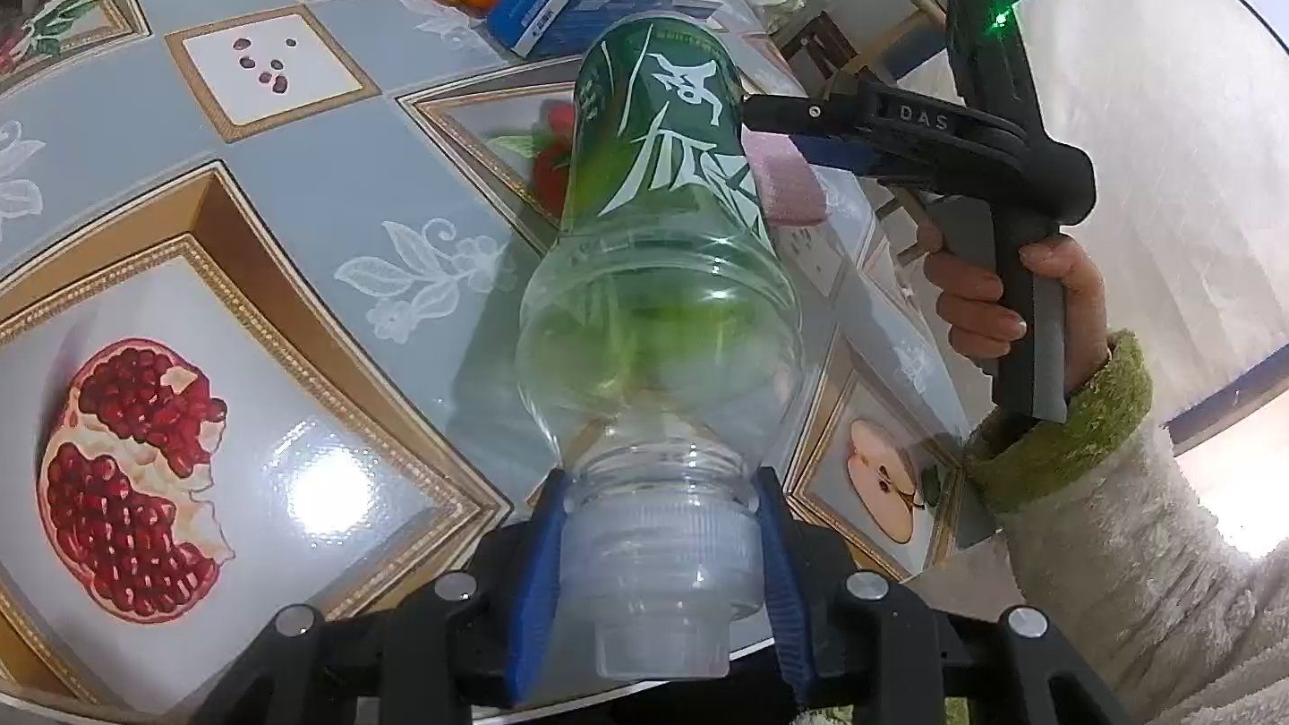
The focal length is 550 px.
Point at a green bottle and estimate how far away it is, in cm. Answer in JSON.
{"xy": [658, 351], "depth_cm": 10.7}
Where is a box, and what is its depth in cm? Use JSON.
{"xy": [559, 4], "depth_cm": 21.2}
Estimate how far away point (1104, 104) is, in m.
1.184
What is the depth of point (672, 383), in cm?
10.7
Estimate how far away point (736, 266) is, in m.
0.115
